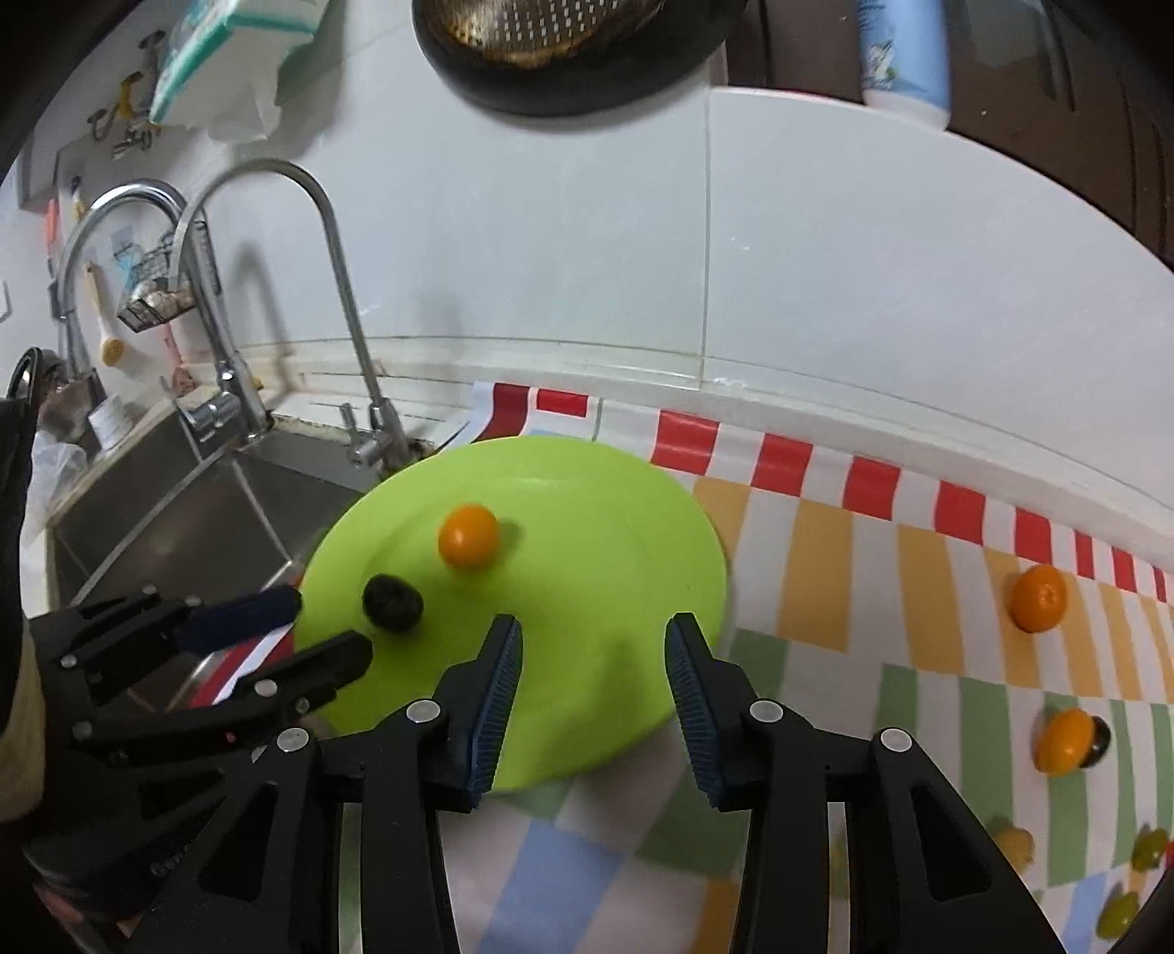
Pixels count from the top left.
If someone looks at this photo as it is, which side, left or right, should they search for the faucet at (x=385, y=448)?
Answer: Left.
Does the right half of the photo contain more or less of the dark fruit at (x=393, y=604) than the left half?
Answer: Less.
If a crop mistakenly cut the faucet out of the photo, which half was kept, left or right?
Answer: Right.
